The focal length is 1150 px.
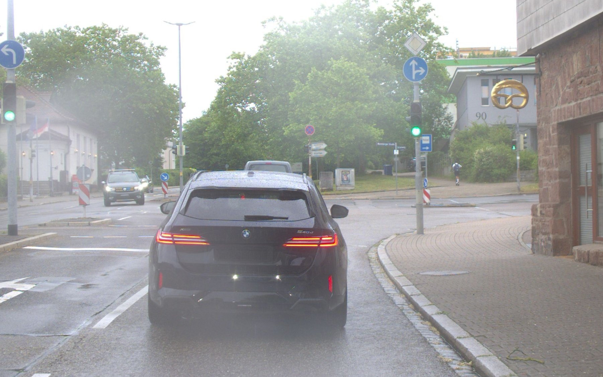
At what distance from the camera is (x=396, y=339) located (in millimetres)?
9984

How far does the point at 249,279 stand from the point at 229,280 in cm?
17

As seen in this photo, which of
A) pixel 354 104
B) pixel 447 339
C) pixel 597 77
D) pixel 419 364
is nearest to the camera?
pixel 419 364

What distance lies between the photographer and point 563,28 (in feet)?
55.0

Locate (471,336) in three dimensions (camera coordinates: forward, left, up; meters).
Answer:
(10.35, -1.53, -1.32)

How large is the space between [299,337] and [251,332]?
42cm

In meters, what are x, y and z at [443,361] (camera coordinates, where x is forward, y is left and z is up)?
(9.41, -1.16, -1.41)

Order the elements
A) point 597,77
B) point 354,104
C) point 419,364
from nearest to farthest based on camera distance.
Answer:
point 419,364
point 597,77
point 354,104

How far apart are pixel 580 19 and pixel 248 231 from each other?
7916 millimetres

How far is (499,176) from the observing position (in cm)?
7530

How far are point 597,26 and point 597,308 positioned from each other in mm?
5711

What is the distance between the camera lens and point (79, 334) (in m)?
10.1

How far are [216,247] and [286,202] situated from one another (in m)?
0.72

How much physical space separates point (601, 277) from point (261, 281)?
19.6ft

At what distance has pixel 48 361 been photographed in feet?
31.0

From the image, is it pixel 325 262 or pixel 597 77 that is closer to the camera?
pixel 325 262

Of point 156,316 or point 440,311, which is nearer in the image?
point 156,316

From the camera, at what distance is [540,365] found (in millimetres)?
8568

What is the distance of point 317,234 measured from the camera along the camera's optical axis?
9961 mm

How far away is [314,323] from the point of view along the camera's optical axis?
32.4ft

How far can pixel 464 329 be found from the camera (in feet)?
35.0

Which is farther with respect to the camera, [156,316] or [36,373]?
[156,316]

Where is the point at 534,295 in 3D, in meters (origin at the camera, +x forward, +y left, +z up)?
(13.16, -2.68, -1.22)
